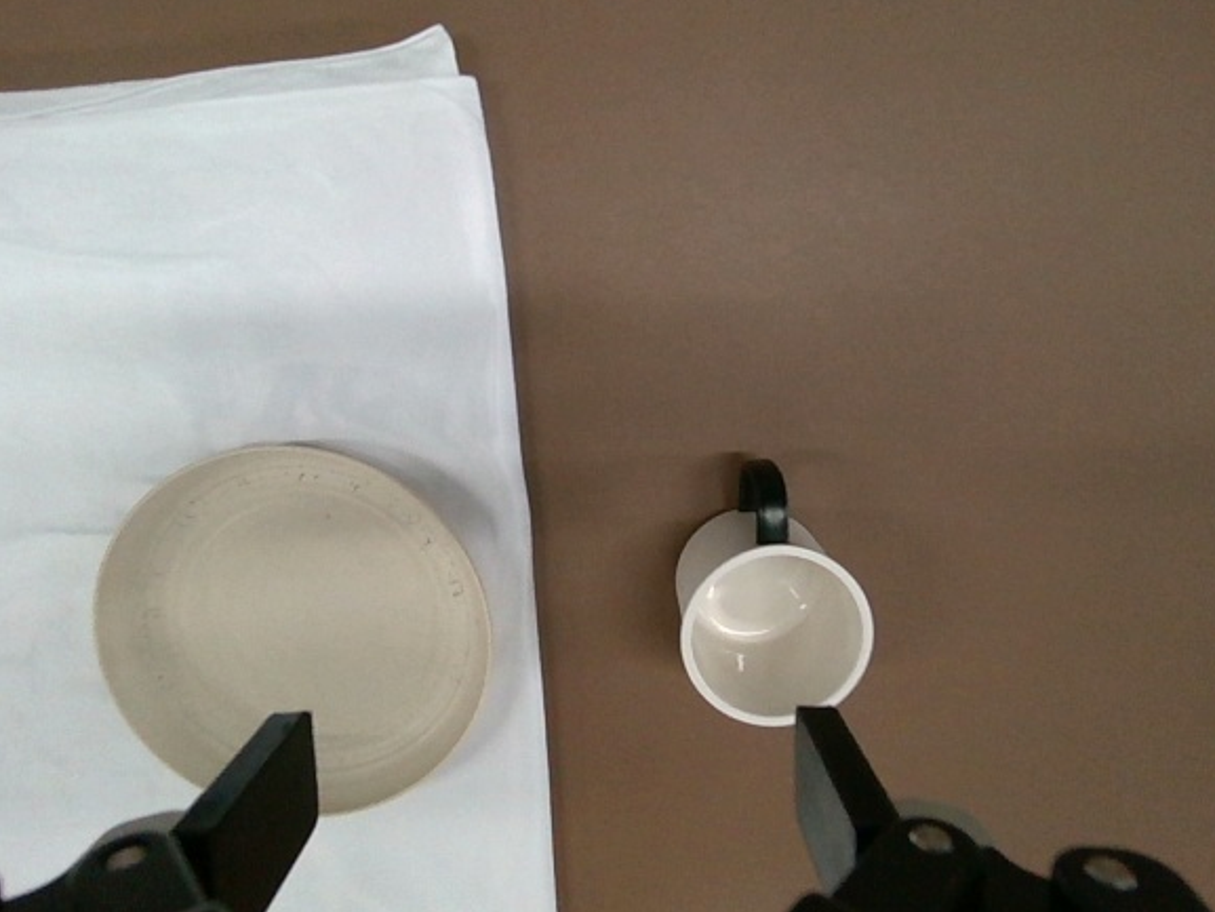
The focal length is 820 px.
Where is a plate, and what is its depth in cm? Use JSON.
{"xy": [279, 580], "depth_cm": 47.2}
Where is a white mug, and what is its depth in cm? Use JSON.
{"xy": [775, 632], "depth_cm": 48.8}
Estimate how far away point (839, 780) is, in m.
0.120
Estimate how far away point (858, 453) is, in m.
0.471
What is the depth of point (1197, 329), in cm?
45.6
